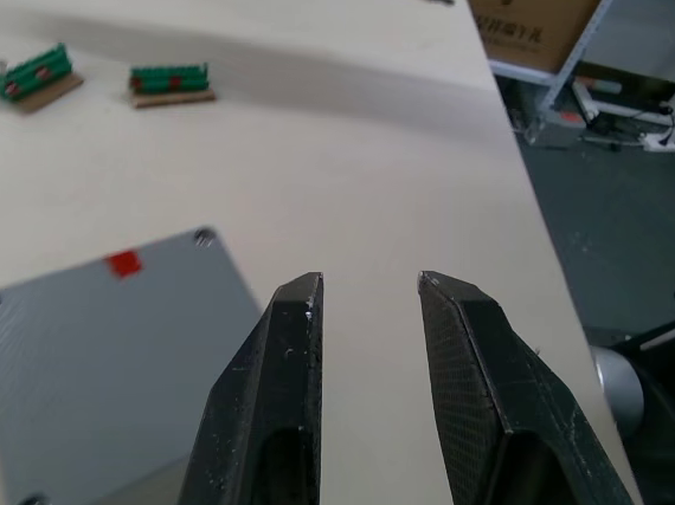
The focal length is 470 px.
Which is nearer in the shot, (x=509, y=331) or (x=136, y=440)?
(x=509, y=331)

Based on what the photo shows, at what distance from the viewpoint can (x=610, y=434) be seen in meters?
0.20

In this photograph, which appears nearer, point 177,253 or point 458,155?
point 177,253

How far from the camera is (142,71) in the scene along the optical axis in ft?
0.91

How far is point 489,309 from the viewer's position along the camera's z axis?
76 mm

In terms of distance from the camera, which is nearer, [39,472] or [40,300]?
[39,472]

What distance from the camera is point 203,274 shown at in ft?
0.48

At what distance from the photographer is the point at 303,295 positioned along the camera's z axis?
81 mm

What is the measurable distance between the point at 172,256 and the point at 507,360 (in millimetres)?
113

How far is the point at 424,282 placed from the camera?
0.10 metres

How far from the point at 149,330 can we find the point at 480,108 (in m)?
0.31

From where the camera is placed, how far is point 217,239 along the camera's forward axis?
0.16 meters

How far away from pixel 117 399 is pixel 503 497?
95mm

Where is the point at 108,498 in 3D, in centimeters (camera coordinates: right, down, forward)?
(-5.2, 5.6, 10.4)

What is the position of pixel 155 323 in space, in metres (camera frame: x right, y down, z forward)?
(-0.052, 0.020, 0.132)

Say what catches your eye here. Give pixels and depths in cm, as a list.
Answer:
- lid [79, 356]: 12.1 cm

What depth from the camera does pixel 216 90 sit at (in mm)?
310

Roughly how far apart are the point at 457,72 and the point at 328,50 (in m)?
0.11
